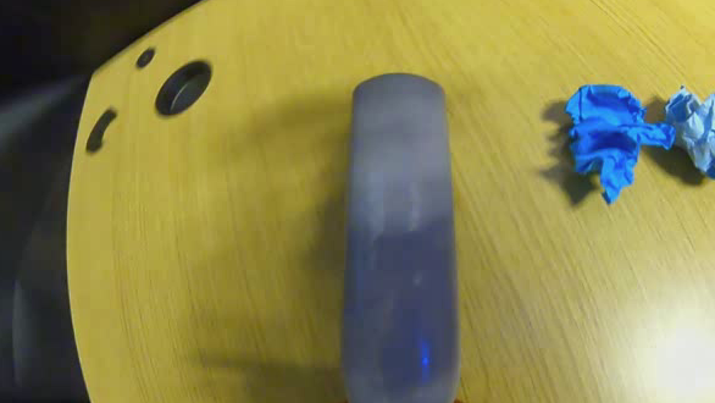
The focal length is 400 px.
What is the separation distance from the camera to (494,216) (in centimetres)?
15.7

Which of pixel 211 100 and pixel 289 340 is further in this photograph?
pixel 211 100

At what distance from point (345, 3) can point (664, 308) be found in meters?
0.271

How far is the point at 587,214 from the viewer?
144 millimetres

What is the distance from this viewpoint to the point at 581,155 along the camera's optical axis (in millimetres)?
140

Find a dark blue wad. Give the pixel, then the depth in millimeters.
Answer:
[608,133], 137 millimeters

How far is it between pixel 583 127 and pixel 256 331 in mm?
182

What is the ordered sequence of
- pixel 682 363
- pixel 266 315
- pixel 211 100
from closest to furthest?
pixel 682 363 < pixel 266 315 < pixel 211 100

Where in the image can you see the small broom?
(398, 270)

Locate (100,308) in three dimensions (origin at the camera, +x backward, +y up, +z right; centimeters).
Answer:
(-21.5, -7.7, -17.7)

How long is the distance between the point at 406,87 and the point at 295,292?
0.366ft

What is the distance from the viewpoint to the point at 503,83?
0.178 metres

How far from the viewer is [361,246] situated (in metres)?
0.117

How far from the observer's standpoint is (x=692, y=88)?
0.472ft

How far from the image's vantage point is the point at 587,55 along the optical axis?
0.556 ft

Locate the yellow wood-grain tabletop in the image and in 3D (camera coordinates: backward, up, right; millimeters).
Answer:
[232,270], at (-189, -39, -64)

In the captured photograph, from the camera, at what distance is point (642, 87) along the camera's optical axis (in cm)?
15.4

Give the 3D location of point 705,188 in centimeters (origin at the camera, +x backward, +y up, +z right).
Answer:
(-12.8, 1.1, 16.0)

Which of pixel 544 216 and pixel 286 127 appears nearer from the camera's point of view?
pixel 544 216

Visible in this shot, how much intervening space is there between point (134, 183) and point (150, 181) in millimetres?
18
